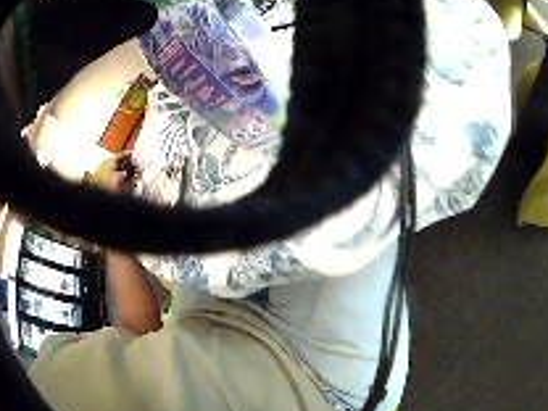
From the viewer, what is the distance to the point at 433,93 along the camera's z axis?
0.333ft

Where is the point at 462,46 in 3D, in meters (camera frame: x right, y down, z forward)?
(0.156, -0.145, 0.089)

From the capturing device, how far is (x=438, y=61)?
10.2 centimetres

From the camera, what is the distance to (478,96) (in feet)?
0.263

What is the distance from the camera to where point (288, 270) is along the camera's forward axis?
0.145 metres

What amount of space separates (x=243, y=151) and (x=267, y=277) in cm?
12.4

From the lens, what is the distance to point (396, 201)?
11.0 cm

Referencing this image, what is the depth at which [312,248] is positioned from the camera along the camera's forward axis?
0.435ft

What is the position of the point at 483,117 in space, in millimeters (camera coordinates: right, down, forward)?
(142, -64, 80)

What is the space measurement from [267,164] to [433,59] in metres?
0.175

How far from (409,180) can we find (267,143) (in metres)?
0.122

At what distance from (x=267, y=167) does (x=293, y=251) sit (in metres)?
0.077

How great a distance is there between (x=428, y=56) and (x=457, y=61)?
26mm

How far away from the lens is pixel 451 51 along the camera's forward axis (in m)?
0.095

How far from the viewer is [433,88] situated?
0.336 ft

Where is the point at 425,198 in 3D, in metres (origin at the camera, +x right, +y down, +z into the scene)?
(0.099, -0.004, 0.107)

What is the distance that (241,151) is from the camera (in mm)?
204

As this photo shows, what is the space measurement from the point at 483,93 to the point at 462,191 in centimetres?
8.0
